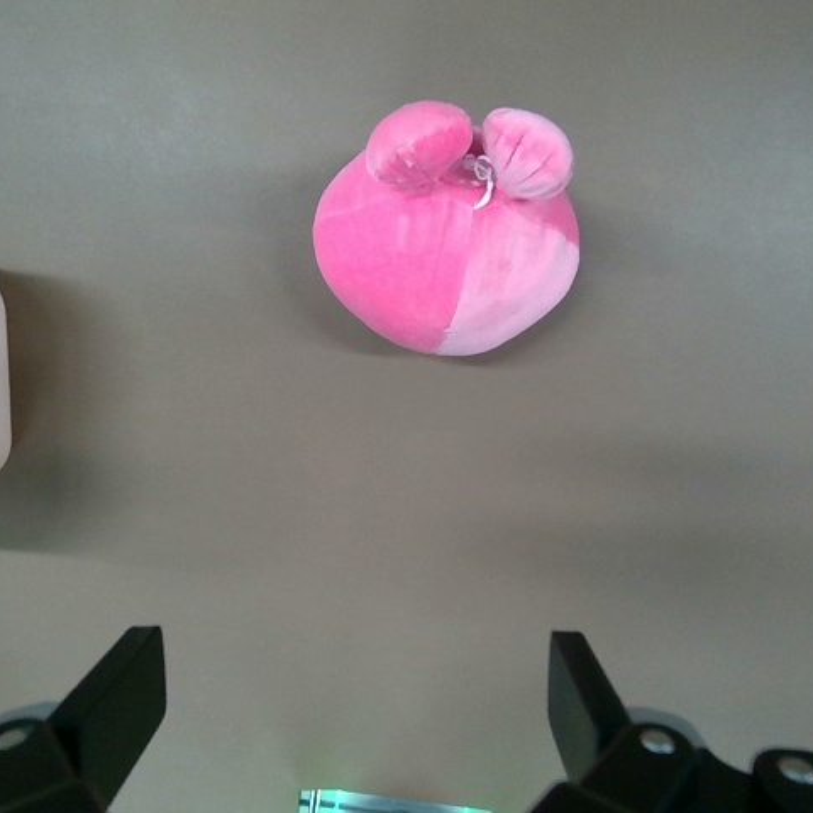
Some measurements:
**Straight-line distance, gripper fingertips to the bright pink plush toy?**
Estimated at 11.2 inches.

